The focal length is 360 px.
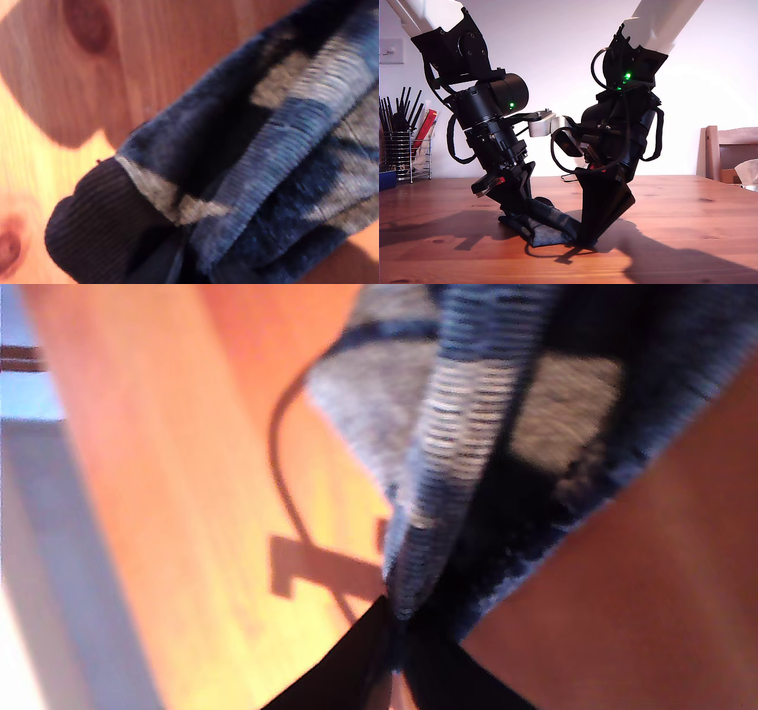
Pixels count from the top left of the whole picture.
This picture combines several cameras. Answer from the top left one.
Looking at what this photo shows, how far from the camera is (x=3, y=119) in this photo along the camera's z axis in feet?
0.530

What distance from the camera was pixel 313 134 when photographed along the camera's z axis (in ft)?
0.362

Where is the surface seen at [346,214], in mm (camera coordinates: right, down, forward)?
(54, 25, 125)

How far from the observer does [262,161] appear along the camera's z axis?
0.359 ft

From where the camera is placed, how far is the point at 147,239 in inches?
4.74

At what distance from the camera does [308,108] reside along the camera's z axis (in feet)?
0.361

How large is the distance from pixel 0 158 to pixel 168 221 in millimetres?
89

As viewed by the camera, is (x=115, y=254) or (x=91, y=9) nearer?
(x=115, y=254)

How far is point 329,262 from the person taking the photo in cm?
13.0

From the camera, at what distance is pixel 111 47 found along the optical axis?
0.151m

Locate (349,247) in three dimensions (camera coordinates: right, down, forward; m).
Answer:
(0.056, 0.038, 0.128)

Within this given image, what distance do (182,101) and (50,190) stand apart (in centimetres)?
7.2

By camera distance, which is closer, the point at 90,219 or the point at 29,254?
the point at 90,219

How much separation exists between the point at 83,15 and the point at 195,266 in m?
0.113

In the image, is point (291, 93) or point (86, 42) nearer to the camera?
point (291, 93)

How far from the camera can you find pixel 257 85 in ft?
0.429

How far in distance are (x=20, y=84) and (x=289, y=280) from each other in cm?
13.6
